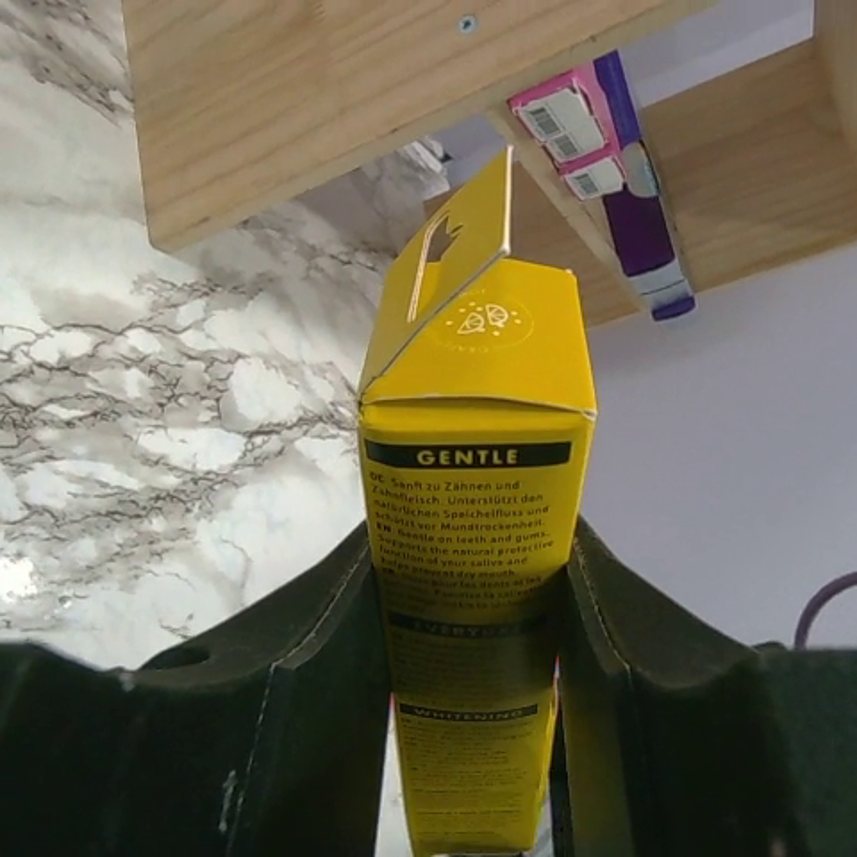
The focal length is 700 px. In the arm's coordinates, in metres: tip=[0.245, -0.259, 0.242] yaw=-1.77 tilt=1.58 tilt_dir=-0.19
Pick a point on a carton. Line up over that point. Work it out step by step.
Carton: pixel (475, 393)
Where the gripper would land: left of the picture
Offset right in the picture ≈ -0.049 m (as if seen from straight overhead; perspective puts the point's pixel right of the landing spot)
Offset up in the picture ≈ -0.014 m
Picture right, in the arm's axes = (cos(yaw), sin(yaw)) = (cos(-1.77), sin(-1.77)) = (-0.198, -0.980)
Picture up, in the arm's axes = (-sin(yaw), cos(yaw)) = (0.980, -0.198)
Move = offset right × picture right + offset up × picture up = -0.049 × (-0.198, -0.980) + (-0.014) × (0.980, -0.198) = (-0.004, 0.051) m
New position = tip + move = (0.245, -0.259) + (-0.004, 0.051) = (0.241, -0.208) m
Distance to move = √((-0.004)² + 0.051²) = 0.051 m
Already lined up (within 0.02 m)? 0.051 ≥ 0.02, so no
